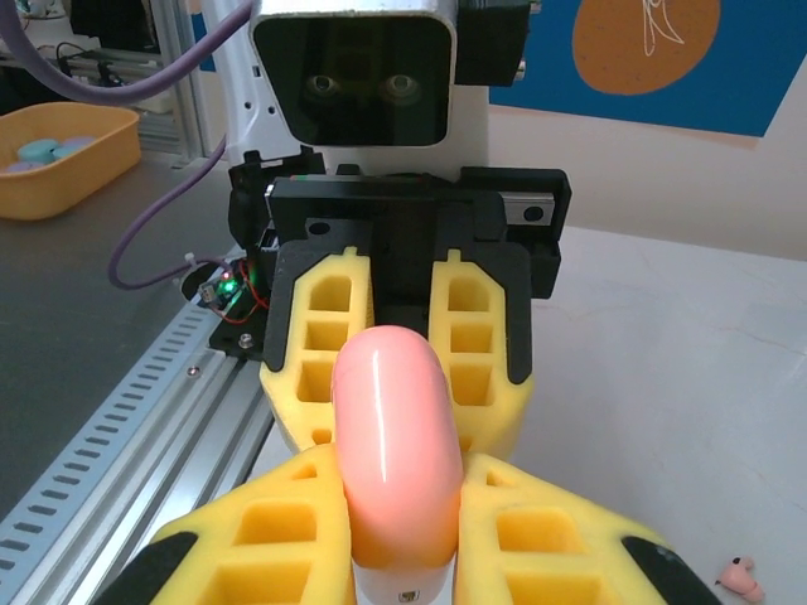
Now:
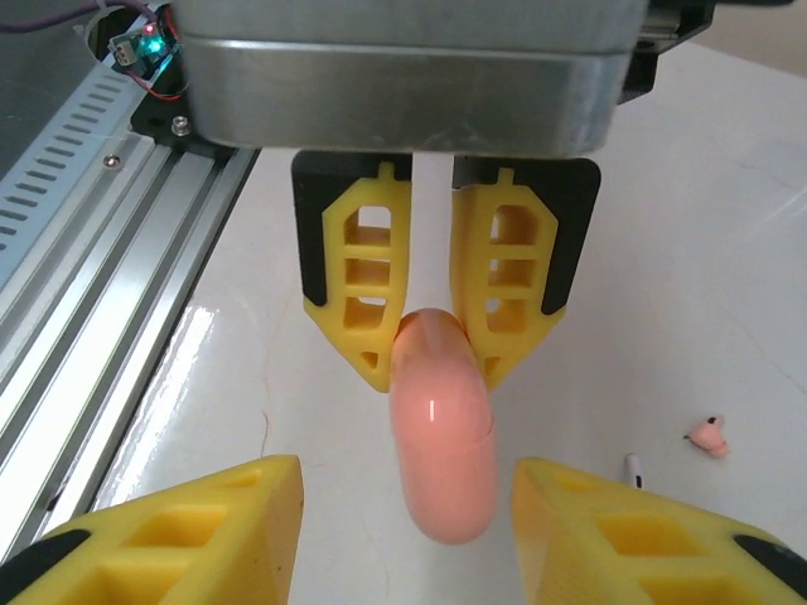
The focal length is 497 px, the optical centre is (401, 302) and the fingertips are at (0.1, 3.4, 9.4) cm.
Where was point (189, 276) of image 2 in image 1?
[244, 466]
